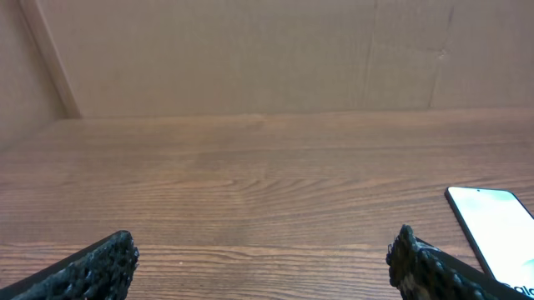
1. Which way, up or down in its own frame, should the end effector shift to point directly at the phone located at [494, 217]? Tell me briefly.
Shift down.
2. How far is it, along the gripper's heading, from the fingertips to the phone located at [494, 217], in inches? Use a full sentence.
Along the gripper's pointing direction, the phone located at [494, 217] lies ahead of the fingertips by 6.8 inches.
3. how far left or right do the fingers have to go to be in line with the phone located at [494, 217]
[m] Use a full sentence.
The off-center distance of the phone located at [494, 217] from the gripper centerline is 0.260 meters right.
